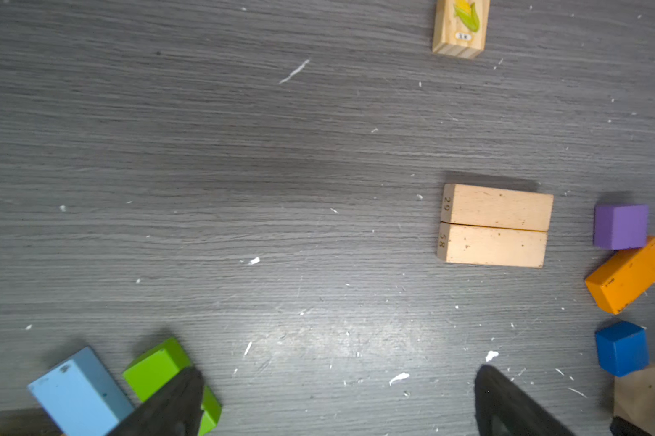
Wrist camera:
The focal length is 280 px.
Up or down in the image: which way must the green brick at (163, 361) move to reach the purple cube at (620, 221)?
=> Up.
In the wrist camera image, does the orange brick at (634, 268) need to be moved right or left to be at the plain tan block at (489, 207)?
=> Left.
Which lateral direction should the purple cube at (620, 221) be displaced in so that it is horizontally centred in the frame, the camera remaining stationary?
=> Left.
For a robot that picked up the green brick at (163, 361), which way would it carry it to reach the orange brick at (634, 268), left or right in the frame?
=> Right.
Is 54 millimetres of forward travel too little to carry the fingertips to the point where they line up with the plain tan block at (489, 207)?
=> Yes.
